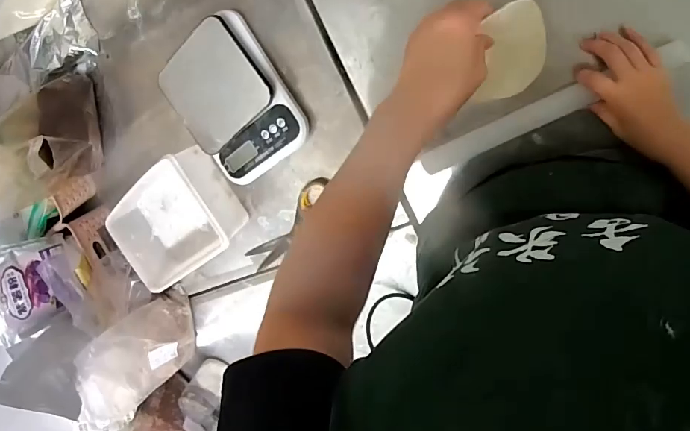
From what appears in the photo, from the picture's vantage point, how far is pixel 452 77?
0.35 meters

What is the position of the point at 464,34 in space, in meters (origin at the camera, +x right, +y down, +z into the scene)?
(0.090, -0.145, 0.335)

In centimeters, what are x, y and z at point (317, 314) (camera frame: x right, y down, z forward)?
(-2.4, 8.3, 38.6)

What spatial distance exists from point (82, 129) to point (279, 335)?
47.9 cm

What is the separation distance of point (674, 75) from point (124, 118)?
757 mm

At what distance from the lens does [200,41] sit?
516mm

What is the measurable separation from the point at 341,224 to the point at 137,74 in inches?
18.59

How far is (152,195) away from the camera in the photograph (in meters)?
0.70

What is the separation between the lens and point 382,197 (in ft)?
1.22

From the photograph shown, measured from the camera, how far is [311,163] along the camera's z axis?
22.82 inches

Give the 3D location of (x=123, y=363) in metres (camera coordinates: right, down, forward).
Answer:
(-0.397, 0.248, 0.707)

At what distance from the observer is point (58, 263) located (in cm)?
64.6

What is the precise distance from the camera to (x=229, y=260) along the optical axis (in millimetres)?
710

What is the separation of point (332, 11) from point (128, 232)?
0.47 meters

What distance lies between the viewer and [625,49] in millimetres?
361

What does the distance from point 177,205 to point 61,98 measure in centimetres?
25.6

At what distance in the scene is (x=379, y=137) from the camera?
35.8cm
